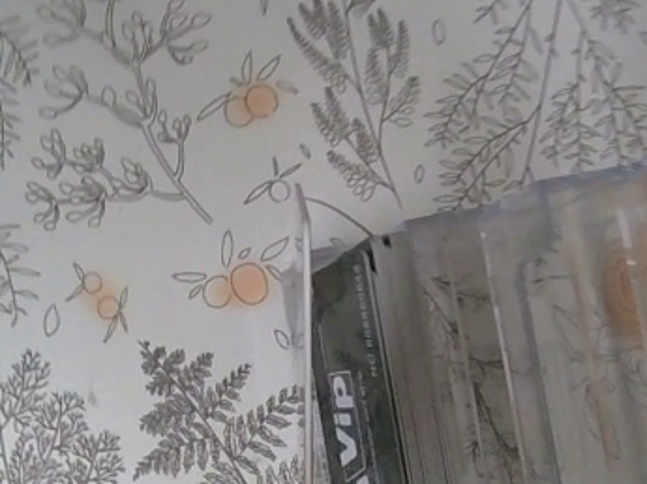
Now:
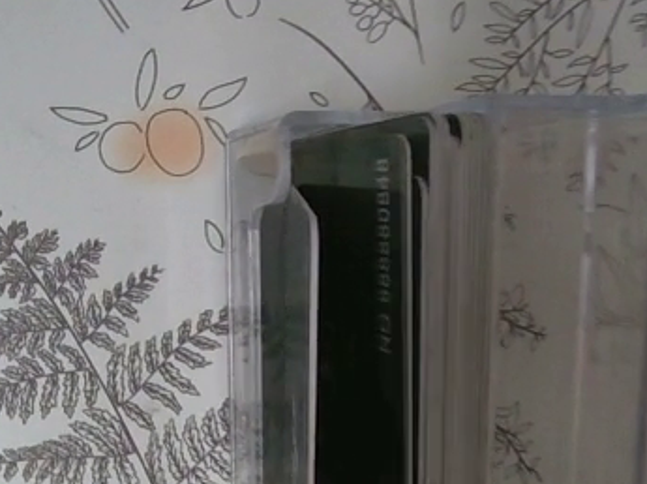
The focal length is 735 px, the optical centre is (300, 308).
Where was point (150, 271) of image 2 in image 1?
[244, 367]
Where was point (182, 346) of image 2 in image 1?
[271, 414]
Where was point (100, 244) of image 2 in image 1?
[210, 354]
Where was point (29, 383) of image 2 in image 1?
[175, 450]
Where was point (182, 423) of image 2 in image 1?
[277, 467]
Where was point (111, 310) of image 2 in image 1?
[222, 396]
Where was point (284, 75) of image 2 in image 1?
[311, 231]
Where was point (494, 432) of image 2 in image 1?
[504, 451]
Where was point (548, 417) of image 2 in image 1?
[545, 435]
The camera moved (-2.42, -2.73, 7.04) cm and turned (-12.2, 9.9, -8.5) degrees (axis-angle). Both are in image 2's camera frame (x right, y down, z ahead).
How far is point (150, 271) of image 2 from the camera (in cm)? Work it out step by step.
Match in image 1: (244, 367)
Lens distortion: small
Corrected for the turn = (244, 367) rotated by (12.2, -9.9, 8.5) degrees = (116, 190)
Parallax in y = 190 - 271 = -81 px
Pixels from centre = 190 - 308 = -118 px
Depth = (focal length * move down - pixels from centre * move ahead) / parallax = (735 * (-2.73) - (-118) * 7.04) / (-81) = (-2006.55 - (-830.72)) / (-81) = -1175.83 / (-81) = 14.5 cm
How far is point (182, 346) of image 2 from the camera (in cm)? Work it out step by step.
Match in image 1: (271, 414)
Lens distortion: small
Corrected for the turn = (271, 414) rotated by (12.2, -9.9, 8.5) degrees = (138, 242)
Parallax in y = 242 - 346 = -104 px
Pixels from centre = 242 - 308 = -66 px
Depth = (focal length * move down - pixels from centre * move ahead) / parallax = (735 * (-2.73) - (-66) * 7.04) / (-104) = (-2006.55 - (-464.64)) / (-104) = -1541.91 / (-104) = 14.8 cm
